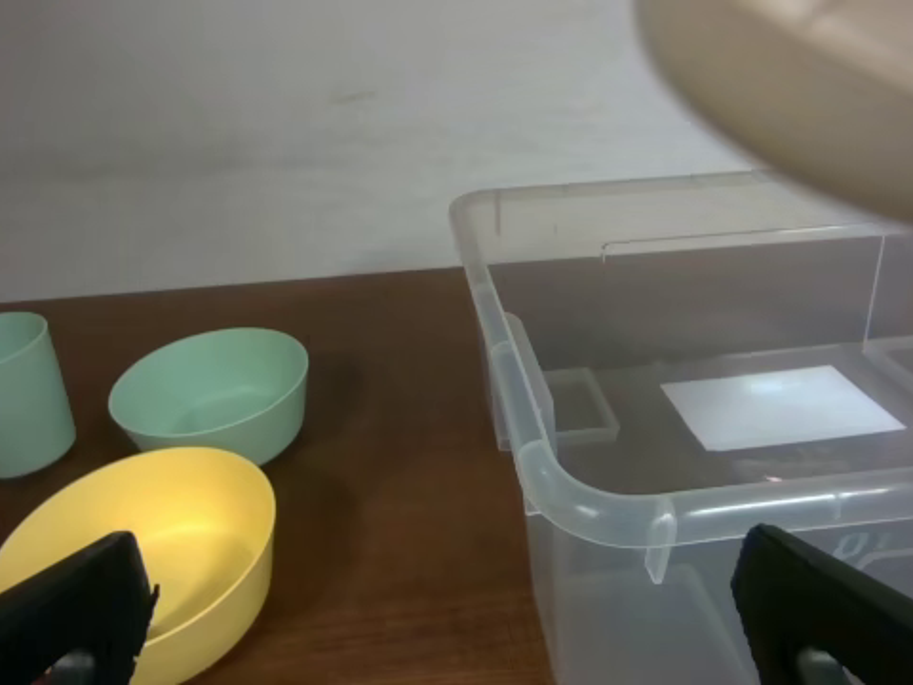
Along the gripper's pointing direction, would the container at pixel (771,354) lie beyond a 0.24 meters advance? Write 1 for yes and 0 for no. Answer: 1
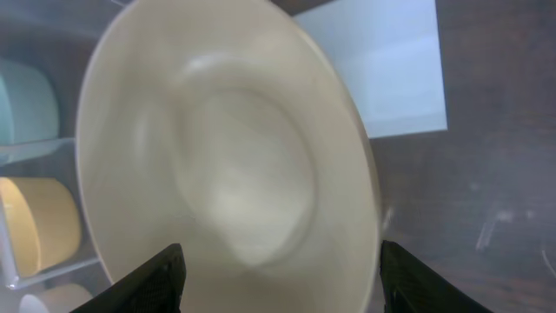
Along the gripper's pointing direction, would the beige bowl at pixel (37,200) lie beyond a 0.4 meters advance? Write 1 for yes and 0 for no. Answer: 0
